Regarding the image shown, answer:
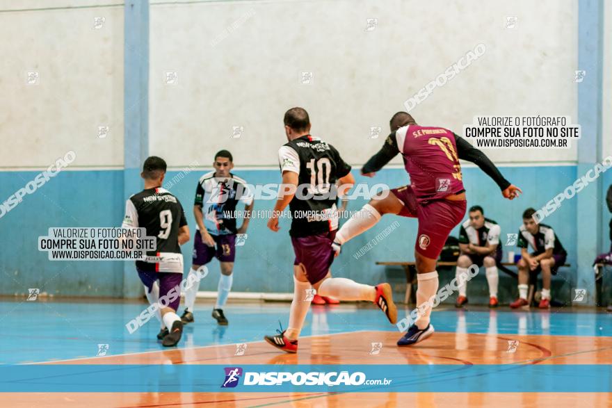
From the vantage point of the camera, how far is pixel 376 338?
60.5 feet

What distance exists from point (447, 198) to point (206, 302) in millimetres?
17204

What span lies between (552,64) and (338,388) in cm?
2108

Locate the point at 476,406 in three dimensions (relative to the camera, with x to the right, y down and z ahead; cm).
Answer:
(102, 121, 968)

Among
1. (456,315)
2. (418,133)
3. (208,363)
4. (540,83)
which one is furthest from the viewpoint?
(540,83)

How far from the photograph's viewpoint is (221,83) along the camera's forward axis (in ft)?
112

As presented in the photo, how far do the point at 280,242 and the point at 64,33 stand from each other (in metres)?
6.99

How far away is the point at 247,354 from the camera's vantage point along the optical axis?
15.1 m

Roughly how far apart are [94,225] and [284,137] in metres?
4.94

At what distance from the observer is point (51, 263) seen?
117 feet

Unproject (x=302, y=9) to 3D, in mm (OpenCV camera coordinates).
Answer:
(-65, -4026, 33528)

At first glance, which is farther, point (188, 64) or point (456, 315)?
point (188, 64)

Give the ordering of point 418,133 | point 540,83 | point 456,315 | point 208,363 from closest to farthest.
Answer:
1. point 208,363
2. point 418,133
3. point 456,315
4. point 540,83

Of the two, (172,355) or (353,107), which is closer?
(172,355)

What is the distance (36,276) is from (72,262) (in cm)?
87

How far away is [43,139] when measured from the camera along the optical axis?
3604cm

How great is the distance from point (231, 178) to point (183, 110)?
39.0 ft

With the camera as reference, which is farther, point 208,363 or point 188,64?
point 188,64

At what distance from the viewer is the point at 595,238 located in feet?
101

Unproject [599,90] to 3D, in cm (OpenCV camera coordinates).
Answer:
(559, -216, 3085)

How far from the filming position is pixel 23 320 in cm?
2434

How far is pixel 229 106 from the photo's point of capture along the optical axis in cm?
3408

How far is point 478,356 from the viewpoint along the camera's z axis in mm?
14722
